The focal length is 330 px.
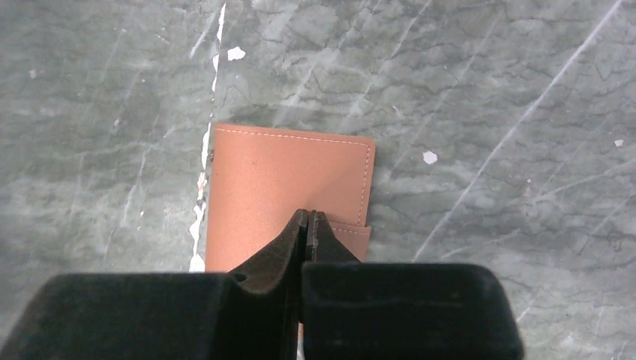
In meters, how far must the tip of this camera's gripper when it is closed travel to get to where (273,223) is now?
0.033

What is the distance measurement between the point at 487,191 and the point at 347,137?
8.1cm

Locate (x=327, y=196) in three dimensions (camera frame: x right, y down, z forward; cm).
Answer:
(0.2, 0.9, 17.1)

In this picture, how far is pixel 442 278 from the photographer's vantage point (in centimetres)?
3.4

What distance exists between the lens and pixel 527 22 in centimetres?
15.6

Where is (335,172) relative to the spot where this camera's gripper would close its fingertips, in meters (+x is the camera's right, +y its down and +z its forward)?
(0.012, -0.022, 0.020)

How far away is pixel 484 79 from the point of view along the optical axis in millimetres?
162

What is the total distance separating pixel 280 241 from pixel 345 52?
10.2cm

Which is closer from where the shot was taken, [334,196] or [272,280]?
[272,280]

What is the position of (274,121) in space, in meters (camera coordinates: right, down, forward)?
(-0.026, -0.029, 0.169)

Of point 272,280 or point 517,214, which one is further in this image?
point 517,214

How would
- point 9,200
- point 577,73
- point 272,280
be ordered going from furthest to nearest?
1. point 9,200
2. point 577,73
3. point 272,280

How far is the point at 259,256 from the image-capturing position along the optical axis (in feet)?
0.304

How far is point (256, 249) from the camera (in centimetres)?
17.8

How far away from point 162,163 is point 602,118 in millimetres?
231

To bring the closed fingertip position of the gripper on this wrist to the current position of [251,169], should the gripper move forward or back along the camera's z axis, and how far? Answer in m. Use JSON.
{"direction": "forward", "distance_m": 0.020}

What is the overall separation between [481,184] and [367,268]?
0.526 feet

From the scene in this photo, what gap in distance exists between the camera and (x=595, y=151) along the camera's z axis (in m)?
0.169

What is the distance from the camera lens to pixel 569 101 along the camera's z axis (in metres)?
0.164

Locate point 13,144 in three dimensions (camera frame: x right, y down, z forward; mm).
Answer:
(-167, -18, 174)

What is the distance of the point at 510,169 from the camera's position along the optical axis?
6.77 inches

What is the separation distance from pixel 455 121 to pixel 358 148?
5.2 centimetres

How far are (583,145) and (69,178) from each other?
277mm

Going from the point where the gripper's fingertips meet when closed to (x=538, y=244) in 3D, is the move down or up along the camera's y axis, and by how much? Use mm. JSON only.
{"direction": "down", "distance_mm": 19}

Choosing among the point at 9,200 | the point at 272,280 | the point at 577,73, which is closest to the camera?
the point at 272,280

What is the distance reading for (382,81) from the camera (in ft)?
0.535
